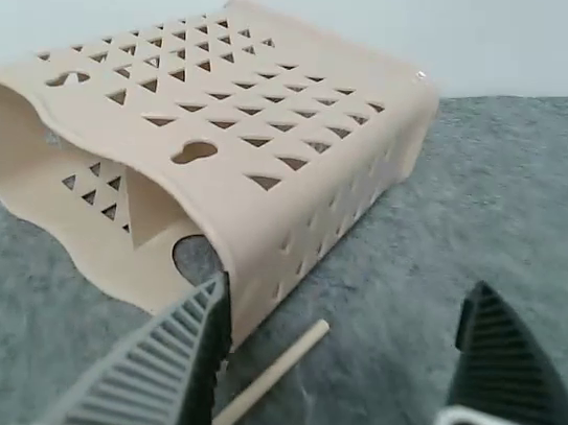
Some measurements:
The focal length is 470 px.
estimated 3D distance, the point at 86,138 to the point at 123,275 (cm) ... 7
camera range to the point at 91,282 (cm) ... 20
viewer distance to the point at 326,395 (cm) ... 17
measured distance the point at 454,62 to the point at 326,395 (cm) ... 28
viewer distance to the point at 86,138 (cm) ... 15
